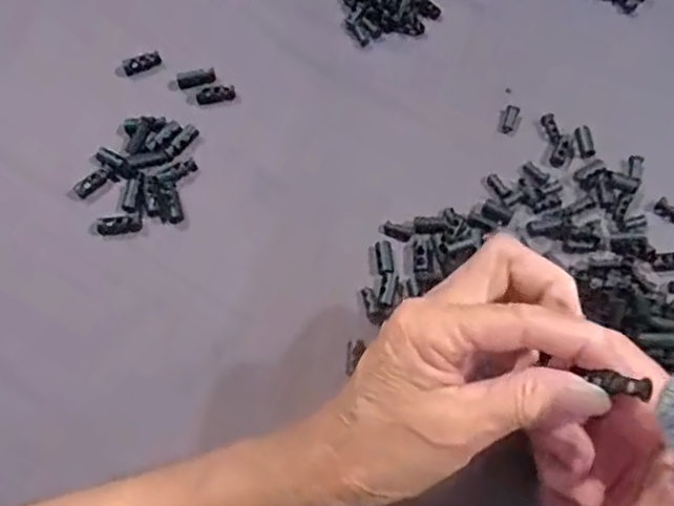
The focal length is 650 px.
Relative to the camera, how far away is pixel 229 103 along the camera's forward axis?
0.417 meters

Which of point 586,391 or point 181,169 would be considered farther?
point 181,169

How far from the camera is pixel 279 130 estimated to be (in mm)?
411

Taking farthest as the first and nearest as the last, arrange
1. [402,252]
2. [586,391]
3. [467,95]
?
[467,95]
[402,252]
[586,391]

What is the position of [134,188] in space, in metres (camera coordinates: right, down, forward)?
(-0.119, -0.038, 0.386)

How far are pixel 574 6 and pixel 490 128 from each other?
11.9 cm

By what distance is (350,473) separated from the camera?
24.8 cm

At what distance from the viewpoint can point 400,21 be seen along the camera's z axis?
17.14 inches

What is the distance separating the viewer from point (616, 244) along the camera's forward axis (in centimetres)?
37.3

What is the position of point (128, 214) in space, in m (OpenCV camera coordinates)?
(-0.122, -0.022, 0.382)

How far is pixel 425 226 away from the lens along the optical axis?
378mm

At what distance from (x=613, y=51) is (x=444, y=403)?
0.312 m

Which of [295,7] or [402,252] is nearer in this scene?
[402,252]

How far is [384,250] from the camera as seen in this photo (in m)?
0.371

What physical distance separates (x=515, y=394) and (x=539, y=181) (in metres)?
0.185

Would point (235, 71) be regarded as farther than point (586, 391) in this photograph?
Yes

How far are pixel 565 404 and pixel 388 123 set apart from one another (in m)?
0.225

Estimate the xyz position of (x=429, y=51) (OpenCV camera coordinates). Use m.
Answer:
(0.061, -0.133, 0.432)

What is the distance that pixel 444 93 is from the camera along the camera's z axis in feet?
1.378

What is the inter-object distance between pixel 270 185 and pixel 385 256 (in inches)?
3.34

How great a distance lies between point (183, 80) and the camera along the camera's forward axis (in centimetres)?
41.9

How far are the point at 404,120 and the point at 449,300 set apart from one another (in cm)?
17.9

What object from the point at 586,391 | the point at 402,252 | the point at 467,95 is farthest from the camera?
the point at 467,95
